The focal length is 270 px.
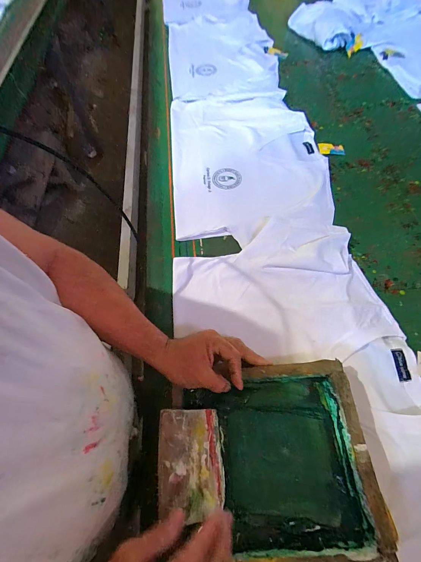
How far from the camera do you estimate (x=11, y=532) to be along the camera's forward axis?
0.662 ft

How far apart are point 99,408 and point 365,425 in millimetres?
381

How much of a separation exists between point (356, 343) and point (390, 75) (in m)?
0.887

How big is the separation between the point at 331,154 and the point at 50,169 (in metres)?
1.598

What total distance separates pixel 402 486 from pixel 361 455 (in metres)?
0.081

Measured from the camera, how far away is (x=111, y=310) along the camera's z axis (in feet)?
1.296

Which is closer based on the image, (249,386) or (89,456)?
(89,456)

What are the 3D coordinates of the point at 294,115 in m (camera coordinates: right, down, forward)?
(0.233, -0.461, 0.739)

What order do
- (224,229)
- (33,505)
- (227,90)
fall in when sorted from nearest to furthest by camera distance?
(33,505)
(224,229)
(227,90)

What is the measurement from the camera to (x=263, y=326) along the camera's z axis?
49.8cm

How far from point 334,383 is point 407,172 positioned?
0.573m

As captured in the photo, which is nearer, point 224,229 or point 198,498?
point 198,498

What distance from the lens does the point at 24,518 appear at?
0.695 feet

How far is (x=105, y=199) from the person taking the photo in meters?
1.748

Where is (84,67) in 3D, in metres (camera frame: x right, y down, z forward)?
(-0.907, -1.533, 1.906)

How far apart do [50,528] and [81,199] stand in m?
1.766

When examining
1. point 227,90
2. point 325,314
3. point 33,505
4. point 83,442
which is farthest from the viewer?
point 227,90

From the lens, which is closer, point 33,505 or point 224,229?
point 33,505

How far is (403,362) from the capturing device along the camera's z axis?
43.2 centimetres

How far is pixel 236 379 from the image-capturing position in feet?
1.283

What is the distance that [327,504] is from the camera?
1.183ft

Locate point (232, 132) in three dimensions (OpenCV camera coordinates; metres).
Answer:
(0.063, -0.423, 0.758)

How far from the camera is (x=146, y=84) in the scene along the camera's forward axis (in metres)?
0.887
